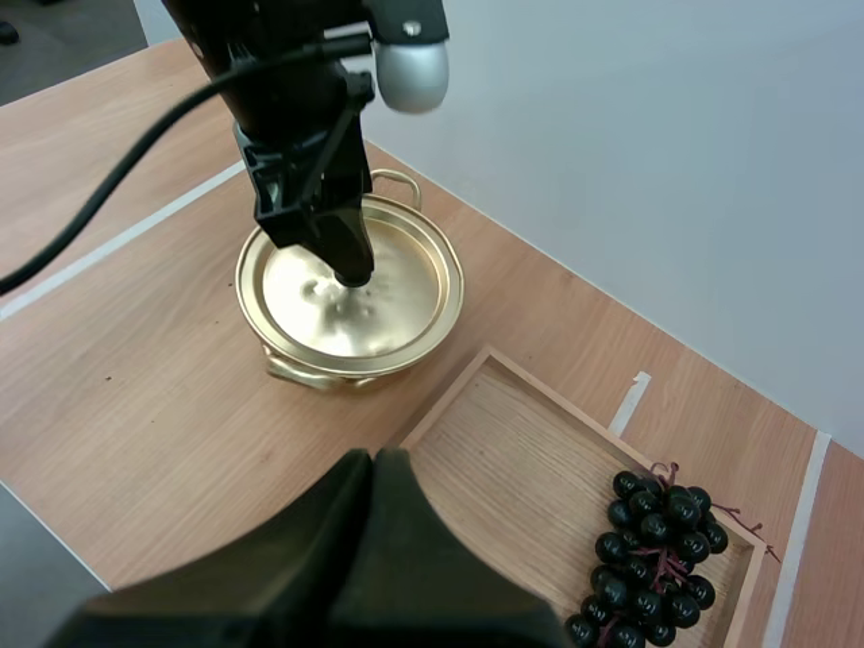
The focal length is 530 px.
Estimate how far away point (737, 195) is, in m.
0.383
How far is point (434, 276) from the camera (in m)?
0.415
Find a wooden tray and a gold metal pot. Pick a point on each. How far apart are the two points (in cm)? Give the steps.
Wooden tray: at (515, 466), depth ≈ 40.5 cm
Gold metal pot: at (328, 334), depth ≈ 36.8 cm
Offset in the image plane ≈ 17.0 cm
Depth offset = 40.5 − 36.8 = 3.7 cm
Straight-line distance = √(offset in the image plane² + depth offset²) = √(17.0² + 3.7²) = 17.4 cm
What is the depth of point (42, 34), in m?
1.655
